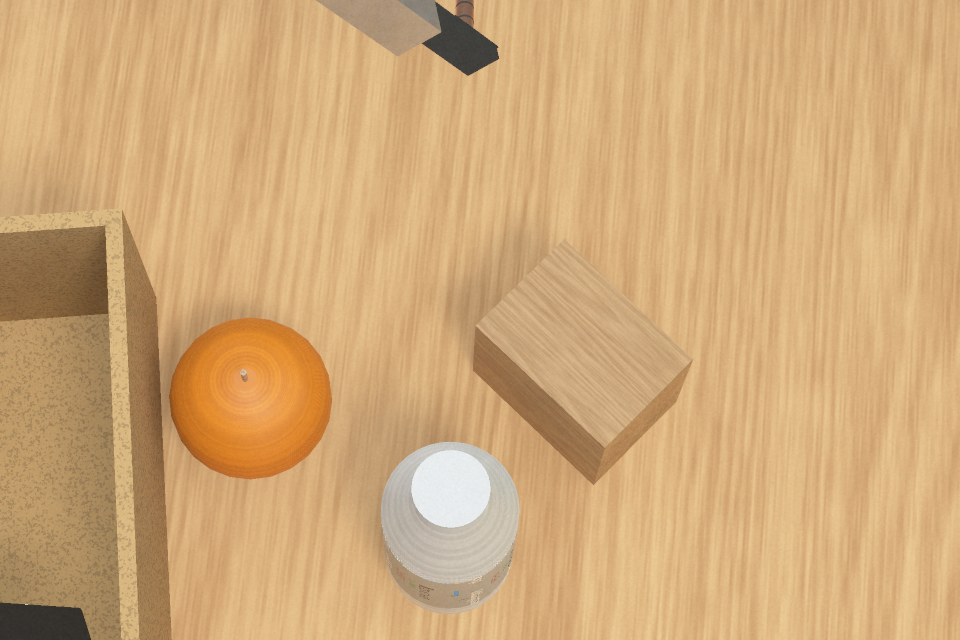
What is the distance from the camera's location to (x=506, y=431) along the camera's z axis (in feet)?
3.34

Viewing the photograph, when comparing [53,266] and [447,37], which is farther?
[53,266]

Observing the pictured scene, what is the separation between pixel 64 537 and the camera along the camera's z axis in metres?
1.00

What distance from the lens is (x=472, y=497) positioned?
88.2cm

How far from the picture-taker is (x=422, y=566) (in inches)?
35.84

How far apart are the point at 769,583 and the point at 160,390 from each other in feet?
0.91

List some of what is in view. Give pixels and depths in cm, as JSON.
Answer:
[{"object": "bottle", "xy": [449, 526], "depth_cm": 87.9}]

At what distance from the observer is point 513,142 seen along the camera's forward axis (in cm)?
105.6

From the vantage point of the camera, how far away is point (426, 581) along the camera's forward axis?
92.8 cm

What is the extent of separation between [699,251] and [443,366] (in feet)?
0.41

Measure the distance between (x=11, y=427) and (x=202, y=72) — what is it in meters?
0.18

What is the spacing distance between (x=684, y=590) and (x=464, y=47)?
12.23 inches

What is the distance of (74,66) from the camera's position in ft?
3.49

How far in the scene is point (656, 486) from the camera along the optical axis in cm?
101.2

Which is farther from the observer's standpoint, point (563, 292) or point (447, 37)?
point (563, 292)

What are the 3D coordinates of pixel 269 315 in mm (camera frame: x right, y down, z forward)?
(-93, -2, 1031)

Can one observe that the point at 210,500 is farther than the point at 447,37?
Yes

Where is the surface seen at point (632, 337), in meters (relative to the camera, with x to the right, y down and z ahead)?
(0.063, 0.007, 0.958)
